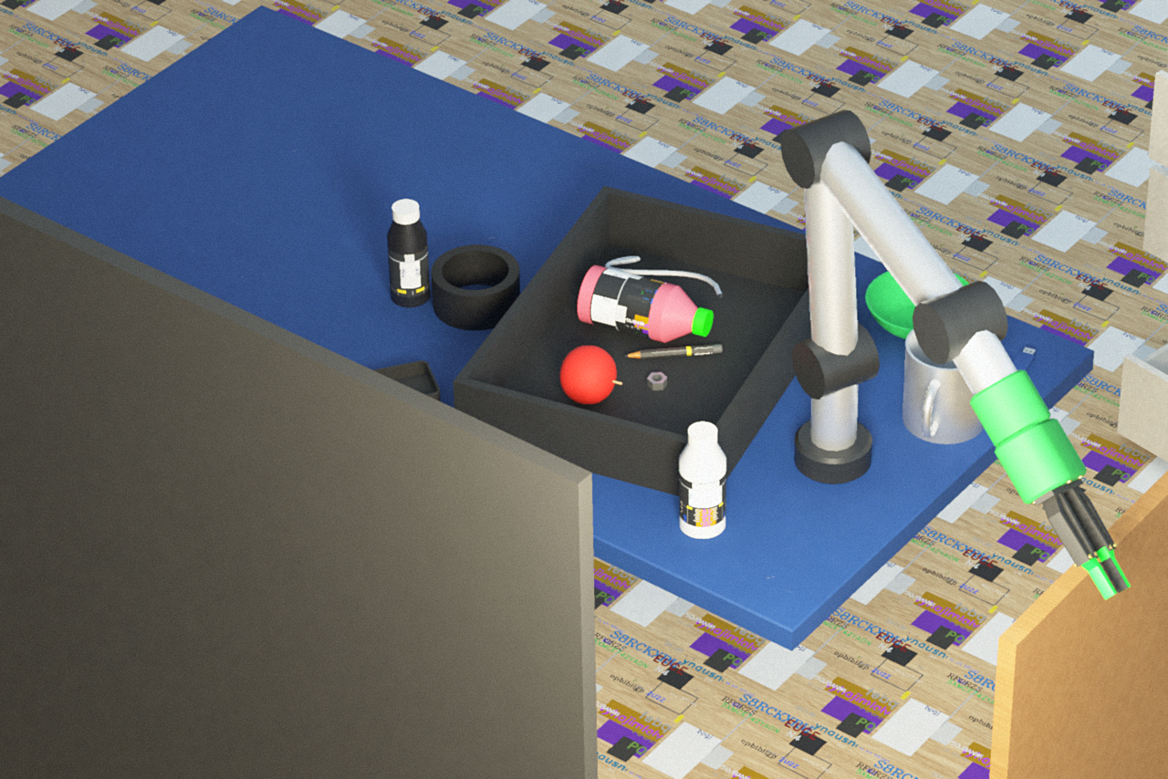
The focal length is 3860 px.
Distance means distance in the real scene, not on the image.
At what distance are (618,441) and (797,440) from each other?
194 millimetres

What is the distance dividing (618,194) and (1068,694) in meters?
0.881

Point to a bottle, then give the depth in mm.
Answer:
[408, 256], 4345 mm

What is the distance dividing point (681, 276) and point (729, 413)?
356 mm

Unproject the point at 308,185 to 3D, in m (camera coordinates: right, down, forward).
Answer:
(-0.326, -0.242, 4.585)

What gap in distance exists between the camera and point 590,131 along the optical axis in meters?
6.269

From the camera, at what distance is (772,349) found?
4192 mm

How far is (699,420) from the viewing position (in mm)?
4213

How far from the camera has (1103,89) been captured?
6340 millimetres

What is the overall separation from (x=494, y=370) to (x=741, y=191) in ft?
6.404

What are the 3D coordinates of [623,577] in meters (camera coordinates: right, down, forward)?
(0.055, 0.263, 5.390)

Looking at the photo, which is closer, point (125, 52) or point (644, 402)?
point (644, 402)

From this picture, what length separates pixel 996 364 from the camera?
373.0 cm

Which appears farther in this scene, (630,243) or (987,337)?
(630,243)

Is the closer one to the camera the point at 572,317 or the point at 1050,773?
the point at 1050,773

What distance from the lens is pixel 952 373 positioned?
411.8 centimetres

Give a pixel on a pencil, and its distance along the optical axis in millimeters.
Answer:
[677,351], 4298 millimeters

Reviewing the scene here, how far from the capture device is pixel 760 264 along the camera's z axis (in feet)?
14.432

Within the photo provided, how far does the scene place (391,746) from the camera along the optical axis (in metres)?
3.843
